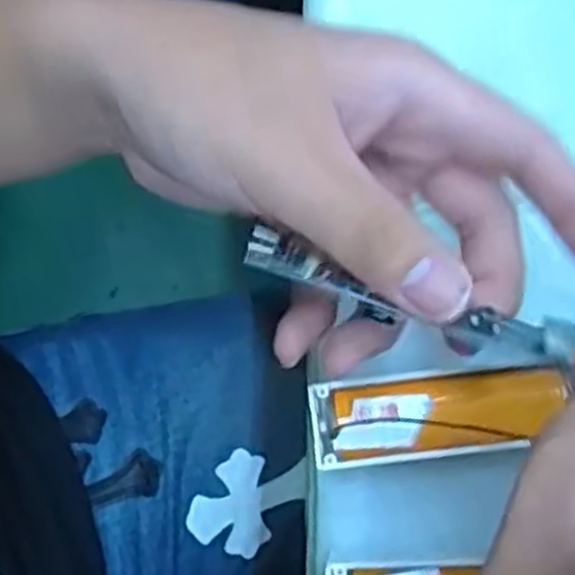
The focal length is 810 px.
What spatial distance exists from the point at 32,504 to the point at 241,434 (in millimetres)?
114

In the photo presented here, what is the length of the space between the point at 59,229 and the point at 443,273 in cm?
95.9

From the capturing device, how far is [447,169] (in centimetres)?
22.6

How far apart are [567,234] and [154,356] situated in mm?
297

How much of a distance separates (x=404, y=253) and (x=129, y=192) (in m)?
0.904

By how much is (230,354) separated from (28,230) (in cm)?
70.8

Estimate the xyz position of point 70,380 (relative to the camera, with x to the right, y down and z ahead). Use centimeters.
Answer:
(-12.1, 5.1, 46.3)

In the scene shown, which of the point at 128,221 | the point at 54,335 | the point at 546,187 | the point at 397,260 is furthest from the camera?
the point at 128,221

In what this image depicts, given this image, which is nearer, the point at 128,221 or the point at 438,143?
the point at 438,143

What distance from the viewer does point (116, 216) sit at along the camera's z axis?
3.522ft

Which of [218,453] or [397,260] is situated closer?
[397,260]

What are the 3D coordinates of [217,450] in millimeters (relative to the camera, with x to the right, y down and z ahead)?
(-37, 85, 447)

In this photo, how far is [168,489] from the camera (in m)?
0.440

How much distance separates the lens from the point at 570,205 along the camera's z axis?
0.213 metres

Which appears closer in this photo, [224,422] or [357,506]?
[357,506]

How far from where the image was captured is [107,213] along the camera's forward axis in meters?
1.077

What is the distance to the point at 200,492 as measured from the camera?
444 mm

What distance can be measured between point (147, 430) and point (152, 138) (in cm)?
26.3

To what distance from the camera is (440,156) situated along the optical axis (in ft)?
0.715

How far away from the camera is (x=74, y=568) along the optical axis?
44.0 cm

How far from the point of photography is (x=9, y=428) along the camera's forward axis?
0.451 metres

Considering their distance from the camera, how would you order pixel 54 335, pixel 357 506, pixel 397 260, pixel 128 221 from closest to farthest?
pixel 397 260 < pixel 357 506 < pixel 54 335 < pixel 128 221

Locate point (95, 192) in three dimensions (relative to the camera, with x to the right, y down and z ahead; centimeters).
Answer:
(-26.0, -13.0, 108.6)
